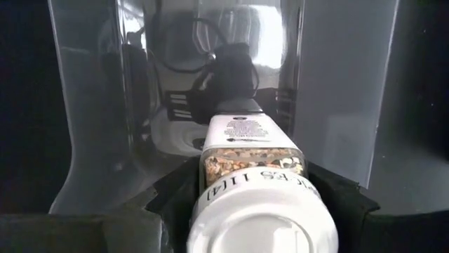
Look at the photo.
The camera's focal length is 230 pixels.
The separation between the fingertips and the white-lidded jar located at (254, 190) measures 47 millimetres.
